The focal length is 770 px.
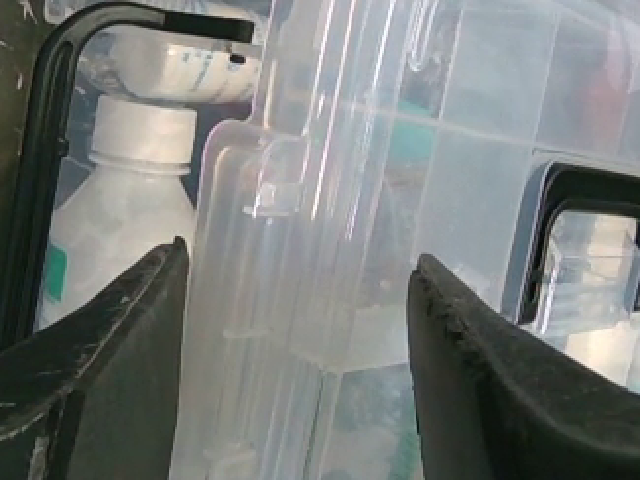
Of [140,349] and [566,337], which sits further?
[566,337]

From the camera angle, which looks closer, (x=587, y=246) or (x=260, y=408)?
(x=260, y=408)

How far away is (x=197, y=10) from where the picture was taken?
16.0 centimetres

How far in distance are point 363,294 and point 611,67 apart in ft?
0.31

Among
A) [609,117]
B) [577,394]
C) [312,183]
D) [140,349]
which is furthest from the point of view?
[609,117]

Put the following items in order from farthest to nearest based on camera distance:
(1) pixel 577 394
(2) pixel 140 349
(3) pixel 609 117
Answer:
(3) pixel 609 117 → (2) pixel 140 349 → (1) pixel 577 394

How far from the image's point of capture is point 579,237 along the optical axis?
0.641 ft

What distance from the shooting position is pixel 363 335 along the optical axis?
0.15 m

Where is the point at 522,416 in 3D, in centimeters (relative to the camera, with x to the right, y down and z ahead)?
(1.9, 1.7, 7.5)

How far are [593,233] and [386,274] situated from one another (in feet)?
0.26

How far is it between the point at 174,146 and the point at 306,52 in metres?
0.06

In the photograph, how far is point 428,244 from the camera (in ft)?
0.50

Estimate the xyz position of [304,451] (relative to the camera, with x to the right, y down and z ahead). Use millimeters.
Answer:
(-3, 38, 145)

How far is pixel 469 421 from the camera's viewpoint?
9.4 cm

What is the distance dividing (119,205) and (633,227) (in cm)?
13.7

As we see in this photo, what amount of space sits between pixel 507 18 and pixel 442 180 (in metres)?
0.04

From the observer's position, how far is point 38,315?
19.7 cm

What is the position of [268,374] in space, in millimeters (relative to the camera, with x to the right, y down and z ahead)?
(-9, 23, 137)

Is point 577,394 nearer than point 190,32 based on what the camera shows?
Yes

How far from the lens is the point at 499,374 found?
8.9 cm

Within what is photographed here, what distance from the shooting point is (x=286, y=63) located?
0.414 ft

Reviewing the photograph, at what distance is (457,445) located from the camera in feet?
0.33

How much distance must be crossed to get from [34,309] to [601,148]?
149 mm
